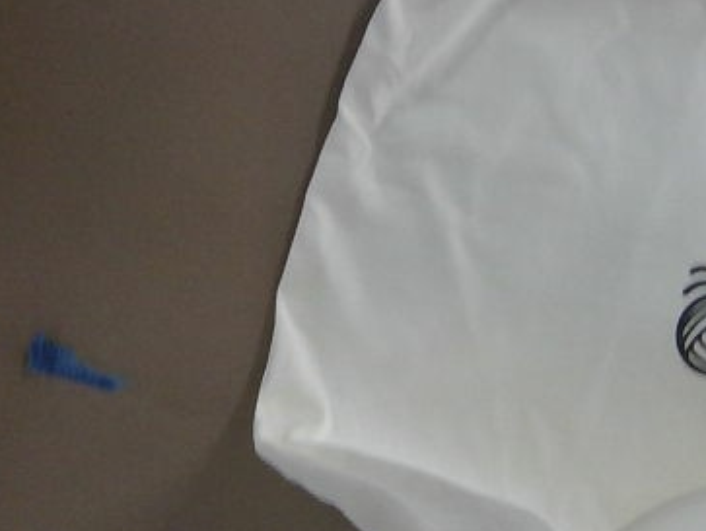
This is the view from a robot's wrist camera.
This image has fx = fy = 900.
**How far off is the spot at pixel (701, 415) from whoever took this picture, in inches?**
12.8 inches

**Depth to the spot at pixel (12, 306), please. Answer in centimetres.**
30.6 centimetres

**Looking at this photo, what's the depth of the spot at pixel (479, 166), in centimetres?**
32.0 centimetres

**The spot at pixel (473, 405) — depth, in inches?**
12.7 inches

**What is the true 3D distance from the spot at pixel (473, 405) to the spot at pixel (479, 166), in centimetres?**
8.5 centimetres

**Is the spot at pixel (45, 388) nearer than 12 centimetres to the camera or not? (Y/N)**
N

